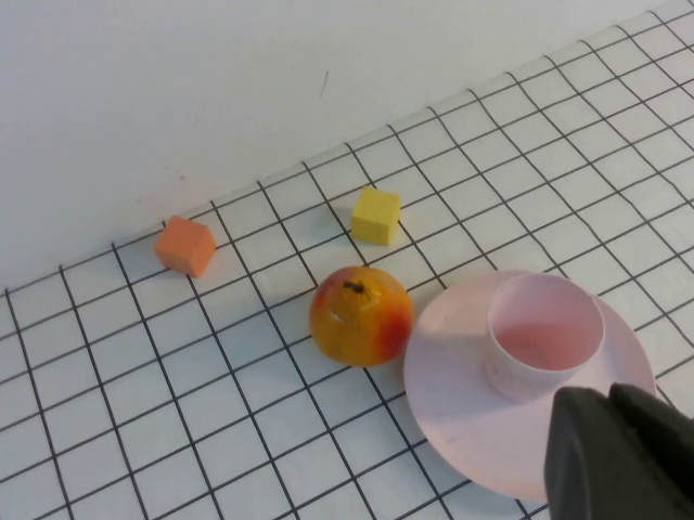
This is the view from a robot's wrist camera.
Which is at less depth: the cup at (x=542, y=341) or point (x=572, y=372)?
Point (x=572, y=372)

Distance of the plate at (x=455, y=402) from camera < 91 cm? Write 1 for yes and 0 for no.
1

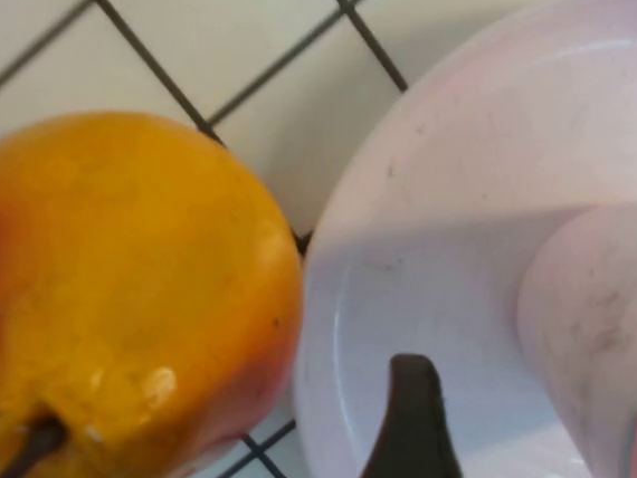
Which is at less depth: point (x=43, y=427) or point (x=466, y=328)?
Point (x=43, y=427)

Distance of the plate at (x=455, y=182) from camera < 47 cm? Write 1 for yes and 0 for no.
1

